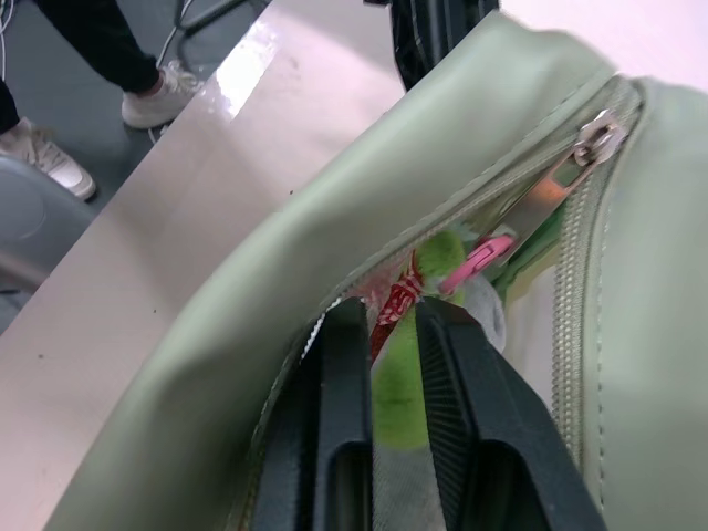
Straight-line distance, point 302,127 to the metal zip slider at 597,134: 7.9 inches.
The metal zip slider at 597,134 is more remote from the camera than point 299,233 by 0.8 inches.
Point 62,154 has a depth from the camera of 39.8 inches.
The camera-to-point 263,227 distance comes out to 2.8 inches.
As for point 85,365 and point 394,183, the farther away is point 85,365.
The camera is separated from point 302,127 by 10.4 inches.
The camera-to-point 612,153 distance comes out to 3.6 inches.
